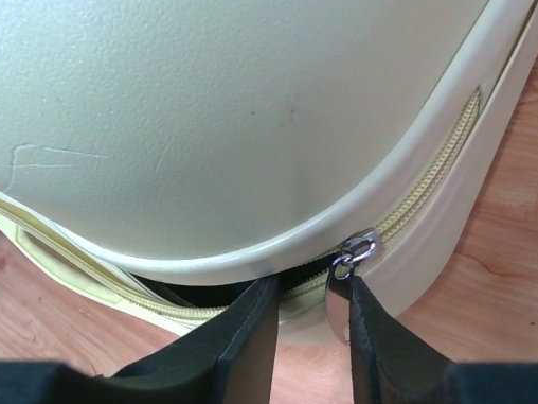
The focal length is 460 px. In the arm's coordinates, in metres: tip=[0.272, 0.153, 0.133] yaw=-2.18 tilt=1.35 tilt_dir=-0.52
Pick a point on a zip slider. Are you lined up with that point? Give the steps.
Zip slider: at (360, 247)
Where the gripper would land if lowered vertically: (311, 286)
Error right in the picture ≈ 0.020 m
Error up in the picture ≈ 0.008 m
Picture right, in the arm's axes = (cos(yaw), sin(yaw)) = (cos(-2.18), sin(-2.18)) = (-0.572, -0.820)
Picture up, in the arm's axes = (-sin(yaw), cos(yaw)) = (0.820, -0.572)
Move = error right × picture right + error up × picture up = 0.020 × (-0.572, -0.820) + 0.008 × (0.820, -0.572) = (-0.005, -0.021) m
New position = tip + move = (0.272, 0.153) + (-0.005, -0.021) = (0.267, 0.132) m
Distance to move = √((-0.005)² + (-0.021)²) = 0.022 m
Lined up (within 0.02 m)? 0.022 ≥ 0.02, so no
